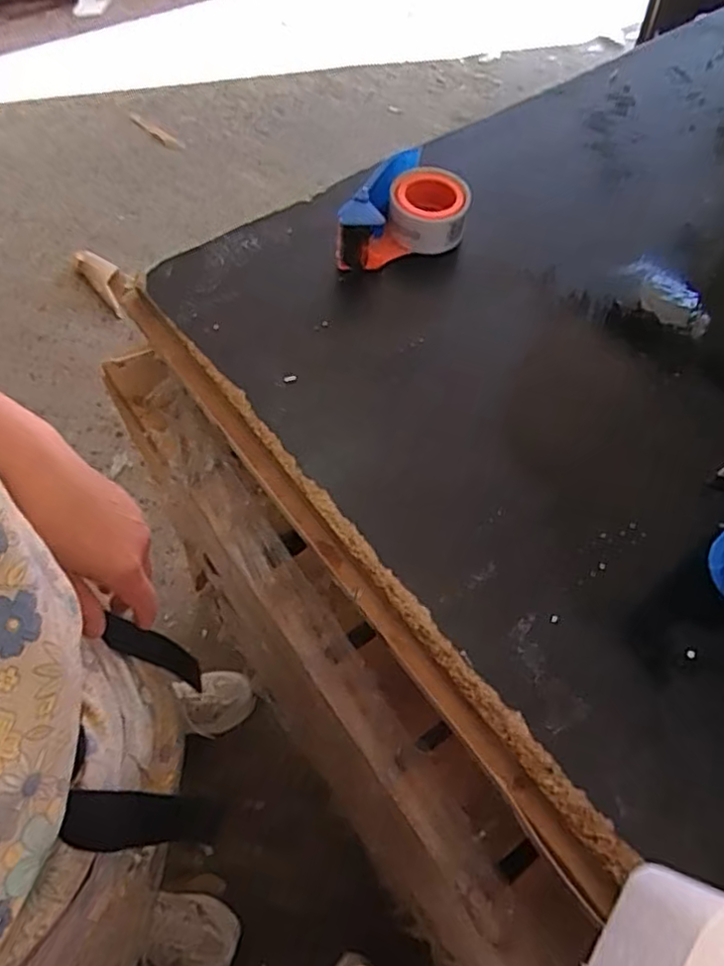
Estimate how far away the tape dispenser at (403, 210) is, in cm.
71.6
